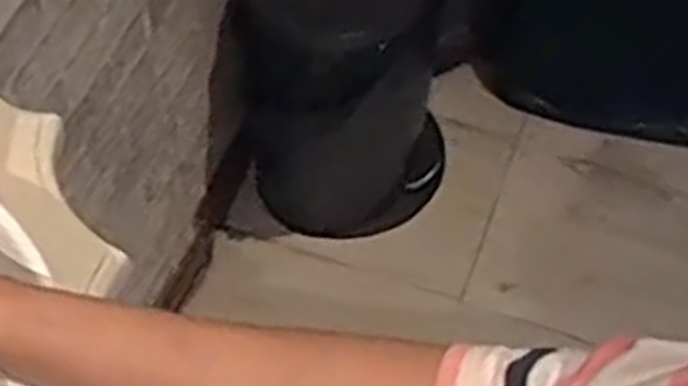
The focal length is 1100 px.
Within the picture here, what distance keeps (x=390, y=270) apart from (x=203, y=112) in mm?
353

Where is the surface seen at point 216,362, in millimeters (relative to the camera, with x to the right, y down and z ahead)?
(-51, 68, 439)

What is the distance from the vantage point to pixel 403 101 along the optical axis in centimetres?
170.5

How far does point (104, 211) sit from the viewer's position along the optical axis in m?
1.24

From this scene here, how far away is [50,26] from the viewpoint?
1.01 meters

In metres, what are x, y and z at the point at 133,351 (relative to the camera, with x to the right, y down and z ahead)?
(-0.084, 0.063, 0.439)

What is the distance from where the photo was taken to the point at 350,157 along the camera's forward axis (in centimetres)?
163.9

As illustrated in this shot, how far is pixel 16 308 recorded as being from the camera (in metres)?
0.44

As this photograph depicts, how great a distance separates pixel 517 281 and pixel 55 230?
3.275 ft

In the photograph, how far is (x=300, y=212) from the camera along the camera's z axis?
1600 millimetres

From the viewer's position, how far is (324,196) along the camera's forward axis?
1610 millimetres

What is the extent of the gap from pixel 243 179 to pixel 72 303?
114.3 centimetres

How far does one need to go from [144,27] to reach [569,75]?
899 millimetres

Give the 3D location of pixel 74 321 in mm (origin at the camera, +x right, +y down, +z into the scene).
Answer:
(-108, 51, 441)

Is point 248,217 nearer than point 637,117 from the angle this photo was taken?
Yes

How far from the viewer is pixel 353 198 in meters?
1.62

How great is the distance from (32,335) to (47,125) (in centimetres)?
33.2

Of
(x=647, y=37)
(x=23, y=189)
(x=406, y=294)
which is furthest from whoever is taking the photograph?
(x=647, y=37)

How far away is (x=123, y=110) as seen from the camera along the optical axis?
1.22 metres

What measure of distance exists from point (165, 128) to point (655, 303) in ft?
2.43

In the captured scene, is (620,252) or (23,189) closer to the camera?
(23,189)

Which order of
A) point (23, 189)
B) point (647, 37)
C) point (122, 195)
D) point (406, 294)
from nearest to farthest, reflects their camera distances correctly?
point (23, 189), point (122, 195), point (406, 294), point (647, 37)

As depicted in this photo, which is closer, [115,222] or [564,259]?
[115,222]
